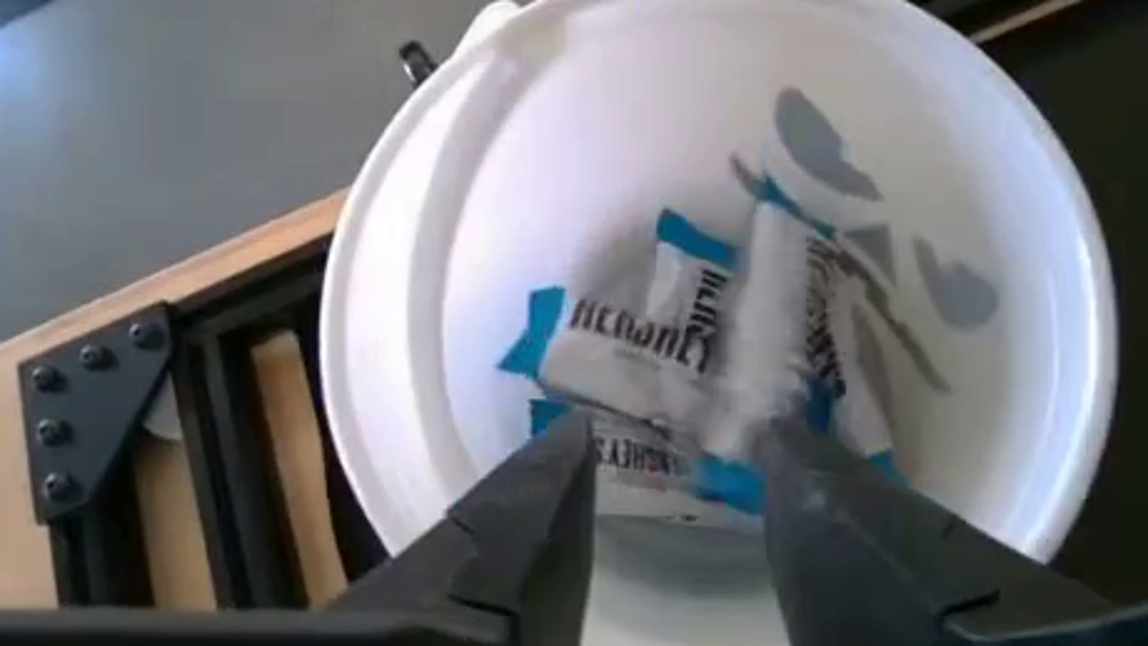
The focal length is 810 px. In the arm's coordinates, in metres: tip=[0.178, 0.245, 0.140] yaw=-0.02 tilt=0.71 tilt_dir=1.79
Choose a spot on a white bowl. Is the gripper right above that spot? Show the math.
White bowl: at (982, 188)
Where the gripper would land: (738, 532)
Offset right in the image ≈ 0.058 m
Offset up in the image ≈ 0.063 m
Image right, in the arm's axes = (cos(yaw), sin(yaw)) = (cos(-0.02), sin(-0.02)) = (1.000, -0.020)
Image up, in the arm's axes = (-sin(yaw), cos(yaw)) = (0.020, 1.000)
Move = offset right × image right + offset up × image up = 0.058 × (1.000, -0.020) + 0.063 × (0.020, 1.000) = (0.059, 0.062) m
Goal = tip + move = (0.178, 0.245) + (0.059, 0.062) = (0.237, 0.307) m
Distance to move = √(0.059² + 0.062²) = 0.086 m
Lined up (within 0.02 m)? 0.086 ≥ 0.02, so no
